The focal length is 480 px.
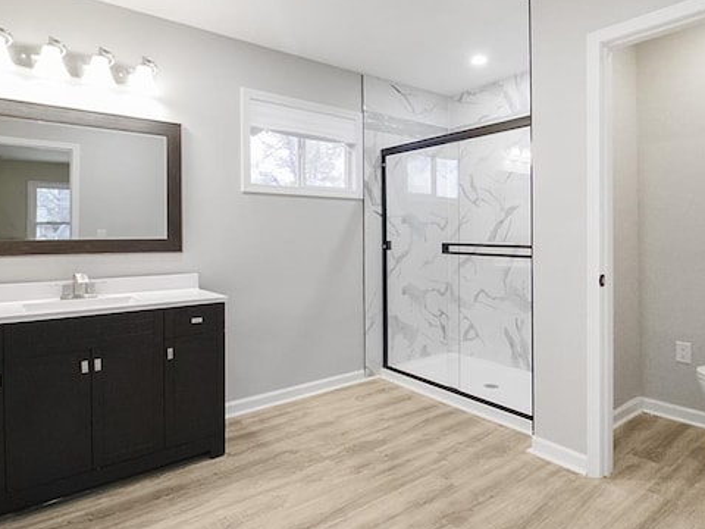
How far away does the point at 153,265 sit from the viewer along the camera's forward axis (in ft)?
9.35

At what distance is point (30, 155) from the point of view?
248 cm

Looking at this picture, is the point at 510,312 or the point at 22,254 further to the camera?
the point at 510,312

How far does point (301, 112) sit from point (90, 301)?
1.90m

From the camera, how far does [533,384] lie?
2620 millimetres

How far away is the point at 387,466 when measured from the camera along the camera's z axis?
247 cm

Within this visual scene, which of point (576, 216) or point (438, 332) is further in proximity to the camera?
point (438, 332)

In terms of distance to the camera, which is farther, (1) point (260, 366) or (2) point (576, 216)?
(1) point (260, 366)

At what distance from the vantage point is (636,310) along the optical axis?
3095 mm

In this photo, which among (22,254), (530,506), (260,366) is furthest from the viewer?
(260,366)

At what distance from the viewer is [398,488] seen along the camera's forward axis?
225cm

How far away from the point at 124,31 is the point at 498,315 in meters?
3.14

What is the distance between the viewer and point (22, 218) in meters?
2.46

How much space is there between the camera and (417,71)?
368 centimetres

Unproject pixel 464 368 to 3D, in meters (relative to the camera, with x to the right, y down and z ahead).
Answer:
(0.85, 0.77, 3.59)

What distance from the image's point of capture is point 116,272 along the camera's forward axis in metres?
2.72

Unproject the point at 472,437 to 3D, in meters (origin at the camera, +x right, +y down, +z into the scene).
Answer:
(0.70, 1.00, 2.80)

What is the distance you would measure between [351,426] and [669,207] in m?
2.43

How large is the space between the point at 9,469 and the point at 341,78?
3.08m

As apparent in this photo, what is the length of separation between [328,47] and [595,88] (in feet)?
5.84

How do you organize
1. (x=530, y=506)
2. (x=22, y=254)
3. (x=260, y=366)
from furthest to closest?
(x=260, y=366)
(x=22, y=254)
(x=530, y=506)

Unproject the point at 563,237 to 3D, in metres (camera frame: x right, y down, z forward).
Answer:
(1.08, -0.14, 2.40)

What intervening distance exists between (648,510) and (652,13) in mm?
2141
